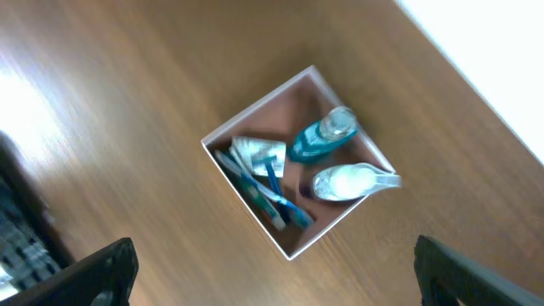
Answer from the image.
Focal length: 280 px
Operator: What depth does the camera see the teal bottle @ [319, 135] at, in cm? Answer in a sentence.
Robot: Relative to the camera, the teal bottle @ [319, 135] sits at a depth of 33.1 cm.
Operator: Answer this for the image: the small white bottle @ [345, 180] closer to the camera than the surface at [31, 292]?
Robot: no
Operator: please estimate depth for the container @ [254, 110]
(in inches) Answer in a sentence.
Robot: In this image, the depth of the container @ [254, 110] is roughly 15.2 in.
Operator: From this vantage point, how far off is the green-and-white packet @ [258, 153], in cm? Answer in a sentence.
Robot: Looking through the camera, the green-and-white packet @ [258, 153] is about 43.4 cm away.
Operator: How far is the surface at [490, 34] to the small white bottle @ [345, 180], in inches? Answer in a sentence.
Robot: The distance of the surface at [490, 34] from the small white bottle @ [345, 180] is about 14.6 in.
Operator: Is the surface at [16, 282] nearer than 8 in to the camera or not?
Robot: no
